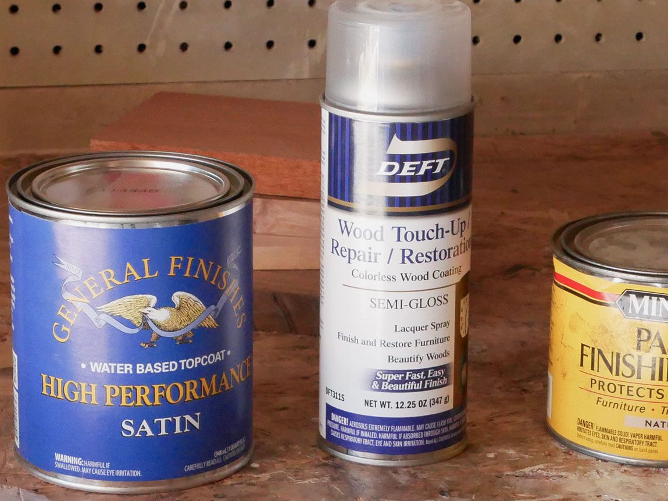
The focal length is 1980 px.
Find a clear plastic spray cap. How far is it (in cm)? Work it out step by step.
Location: (398, 53)
Opposite edges: (328, 54), (469, 52)
Size in pixels = √((469 - 328)² + (54 - 52)²) = 141 px
Actual size ≈ 6.1 cm
Distance from the camera = focal length · actual size / size in pixels = 1980 · 6.1 / 141 = 85.7 cm
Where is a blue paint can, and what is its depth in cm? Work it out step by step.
Location: (130, 321)
Opposite edges: (130, 155), (133, 490)
Size in pixels = √((133 - 130)² + (490 - 155)²) = 335 px
Actual size ≈ 14.6 cm
Distance from the camera = focal length · actual size / size in pixels = 1980 · 14.6 / 335 = 86.3 cm
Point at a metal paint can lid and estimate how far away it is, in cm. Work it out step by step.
Location: (129, 187)
Opposite edges: (7, 187), (252, 185)
Size in pixels = √((252 - 7)² + (187 - 185)²) = 245 px
Actual size ≈ 11.0 cm
Distance from the camera = focal length · actual size / size in pixels = 1980 · 11.0 / 245 = 88.9 cm
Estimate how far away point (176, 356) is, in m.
0.861
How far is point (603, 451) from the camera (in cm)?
91.3
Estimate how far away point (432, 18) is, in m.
0.857
